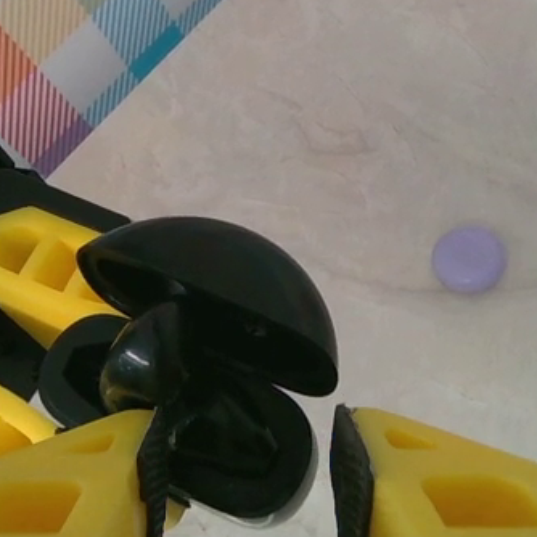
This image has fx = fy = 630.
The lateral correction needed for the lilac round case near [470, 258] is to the right.
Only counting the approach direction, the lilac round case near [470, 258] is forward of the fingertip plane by 31.4 cm.
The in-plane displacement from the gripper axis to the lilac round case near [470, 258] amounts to 16.0 cm to the right and 15.8 cm down.
